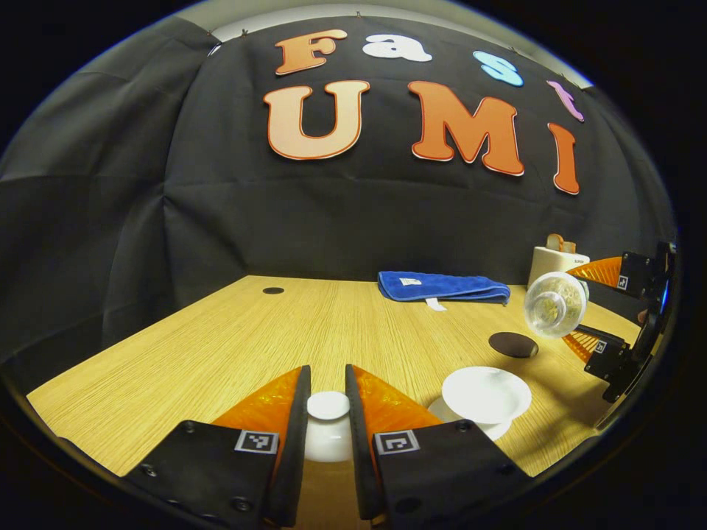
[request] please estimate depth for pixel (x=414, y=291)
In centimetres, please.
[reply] Roughly 55.1 cm.
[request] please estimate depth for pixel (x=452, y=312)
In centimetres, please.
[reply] Roughly 47.4 cm.
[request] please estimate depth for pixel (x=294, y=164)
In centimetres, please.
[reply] Roughly 56.1 cm.
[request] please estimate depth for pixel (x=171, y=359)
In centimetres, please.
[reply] Roughly 21.1 cm.
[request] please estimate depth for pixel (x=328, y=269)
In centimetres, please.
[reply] Roughly 67.2 cm.
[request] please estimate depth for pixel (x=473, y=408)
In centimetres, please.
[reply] Roughly 12.8 cm.
